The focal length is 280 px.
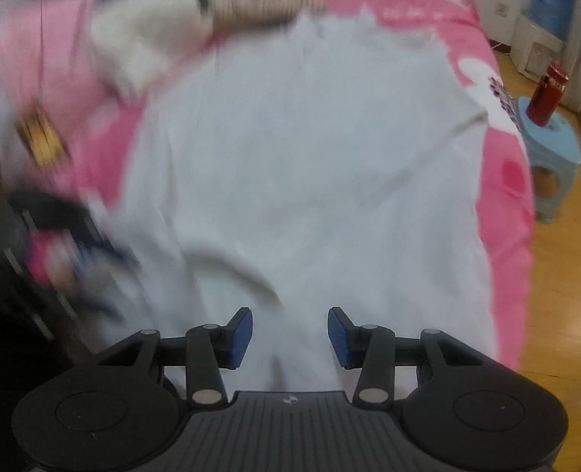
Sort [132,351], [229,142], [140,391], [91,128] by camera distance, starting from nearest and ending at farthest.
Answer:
[140,391]
[132,351]
[229,142]
[91,128]

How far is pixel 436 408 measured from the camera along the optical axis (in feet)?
0.160

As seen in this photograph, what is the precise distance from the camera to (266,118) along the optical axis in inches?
12.81

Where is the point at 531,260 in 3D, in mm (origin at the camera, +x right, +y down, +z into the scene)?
(241, 22, 208)

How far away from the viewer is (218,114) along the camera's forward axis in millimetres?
351

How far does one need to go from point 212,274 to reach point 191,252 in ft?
0.115

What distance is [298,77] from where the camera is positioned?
1.152 feet

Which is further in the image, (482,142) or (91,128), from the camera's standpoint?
(91,128)

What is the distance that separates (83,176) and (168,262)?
285 mm

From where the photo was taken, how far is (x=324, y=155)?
276 millimetres

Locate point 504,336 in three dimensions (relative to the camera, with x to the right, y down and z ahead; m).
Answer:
(0.185, 0.085, 0.184)

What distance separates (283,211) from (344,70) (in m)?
0.227

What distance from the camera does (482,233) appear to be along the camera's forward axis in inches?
8.18

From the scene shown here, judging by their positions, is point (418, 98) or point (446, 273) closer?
point (446, 273)

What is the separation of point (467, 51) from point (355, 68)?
220 millimetres

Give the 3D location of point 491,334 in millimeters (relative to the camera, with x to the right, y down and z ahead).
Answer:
(155, 74, 170)

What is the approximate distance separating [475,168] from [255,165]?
0.737ft

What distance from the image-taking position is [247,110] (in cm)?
34.1

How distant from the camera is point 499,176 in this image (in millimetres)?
229

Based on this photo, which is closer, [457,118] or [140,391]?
[140,391]

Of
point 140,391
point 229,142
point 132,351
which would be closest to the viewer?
point 140,391

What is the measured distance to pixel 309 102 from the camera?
31.9 centimetres

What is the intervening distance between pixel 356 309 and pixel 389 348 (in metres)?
0.130
